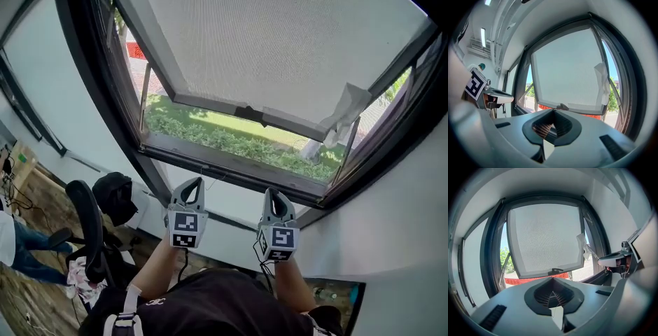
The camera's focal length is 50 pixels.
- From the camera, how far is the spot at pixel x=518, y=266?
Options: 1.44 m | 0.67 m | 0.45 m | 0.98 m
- 0.45 m
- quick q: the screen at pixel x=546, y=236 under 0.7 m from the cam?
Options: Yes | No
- Yes
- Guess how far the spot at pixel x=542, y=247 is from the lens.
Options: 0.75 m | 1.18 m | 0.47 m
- 0.47 m
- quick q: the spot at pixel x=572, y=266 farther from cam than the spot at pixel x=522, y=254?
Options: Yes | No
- Yes
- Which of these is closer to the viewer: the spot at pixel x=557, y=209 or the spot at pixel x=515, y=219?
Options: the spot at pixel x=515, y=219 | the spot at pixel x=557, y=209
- the spot at pixel x=515, y=219
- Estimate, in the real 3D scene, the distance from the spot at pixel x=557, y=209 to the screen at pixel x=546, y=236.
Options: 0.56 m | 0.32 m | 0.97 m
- 0.32 m
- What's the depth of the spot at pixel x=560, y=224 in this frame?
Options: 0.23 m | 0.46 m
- 0.46 m
